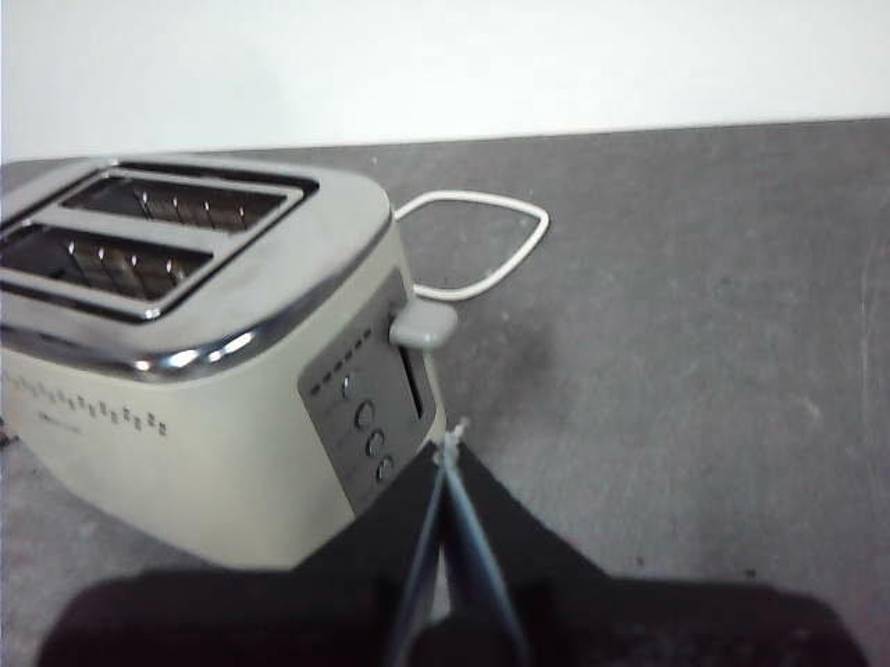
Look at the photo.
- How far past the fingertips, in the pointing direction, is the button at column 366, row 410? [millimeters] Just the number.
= 145
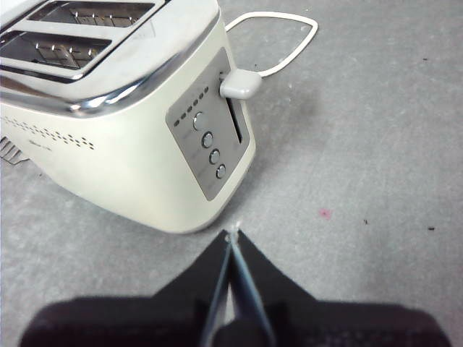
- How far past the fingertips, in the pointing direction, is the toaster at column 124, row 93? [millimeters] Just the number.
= 89
